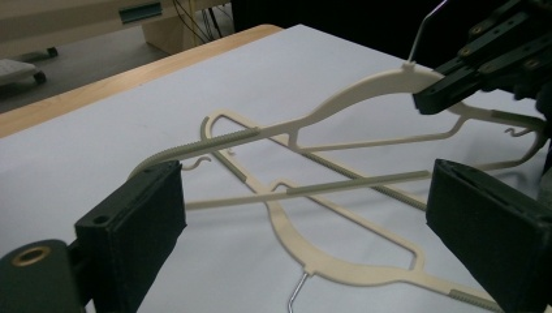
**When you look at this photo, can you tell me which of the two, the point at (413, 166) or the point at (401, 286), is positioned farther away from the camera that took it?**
point at (413, 166)

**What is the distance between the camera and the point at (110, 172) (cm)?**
29.6

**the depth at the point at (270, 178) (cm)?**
30.1

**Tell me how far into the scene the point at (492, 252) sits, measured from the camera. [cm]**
7.1

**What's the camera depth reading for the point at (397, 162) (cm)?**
32.8

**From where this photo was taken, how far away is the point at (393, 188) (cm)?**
29.5

